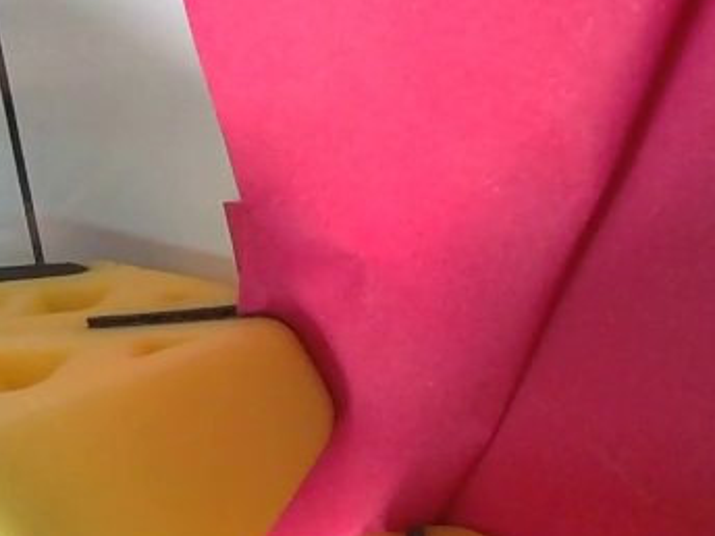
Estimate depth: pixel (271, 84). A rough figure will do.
3 in.
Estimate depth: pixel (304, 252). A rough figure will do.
3 in.
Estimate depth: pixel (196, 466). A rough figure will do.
3 in.
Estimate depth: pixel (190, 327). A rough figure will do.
4 in.
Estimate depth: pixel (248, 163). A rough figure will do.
4 in.
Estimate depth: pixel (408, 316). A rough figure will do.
3 in.
